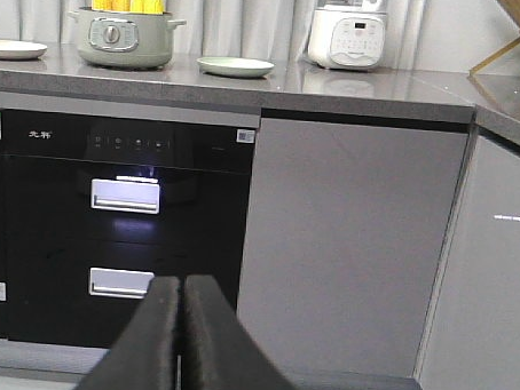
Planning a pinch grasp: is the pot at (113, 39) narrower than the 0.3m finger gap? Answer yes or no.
yes
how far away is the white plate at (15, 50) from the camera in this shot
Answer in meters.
About 1.40m from the camera.
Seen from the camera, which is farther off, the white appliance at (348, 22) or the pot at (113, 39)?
The white appliance is further away.
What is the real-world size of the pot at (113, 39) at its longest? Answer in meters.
I'd guess 0.24m.
